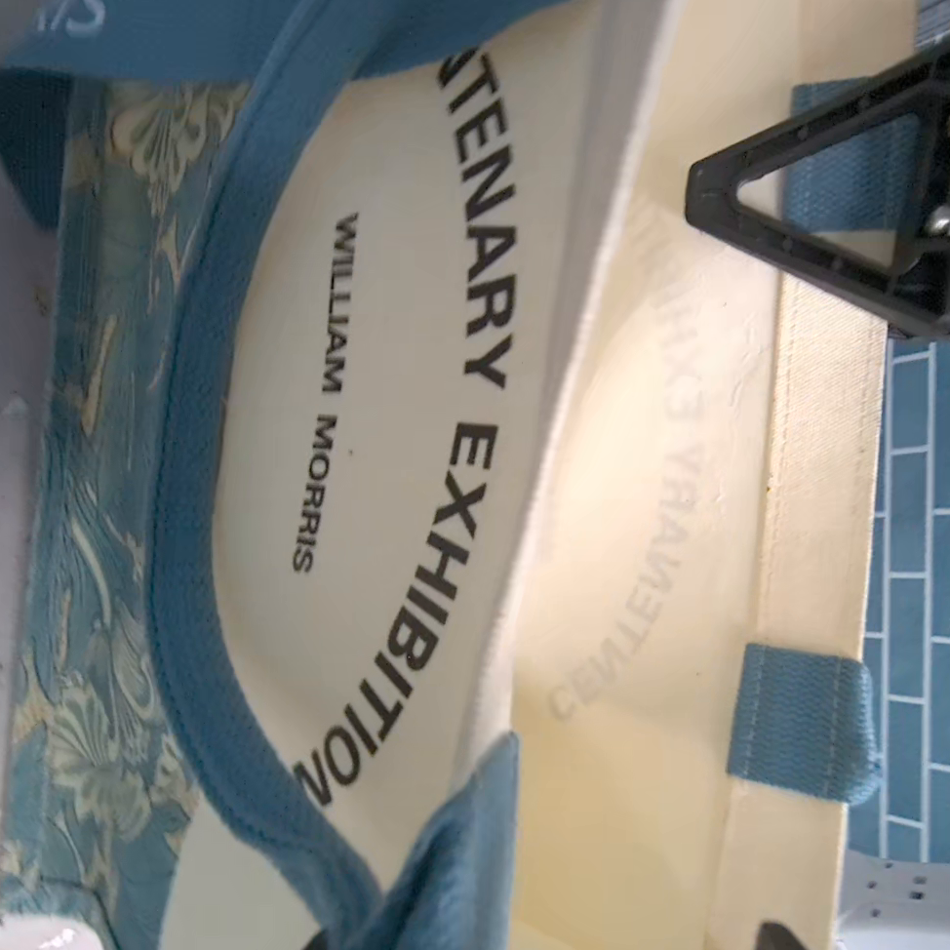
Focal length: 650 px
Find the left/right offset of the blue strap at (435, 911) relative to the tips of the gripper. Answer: 14mm left
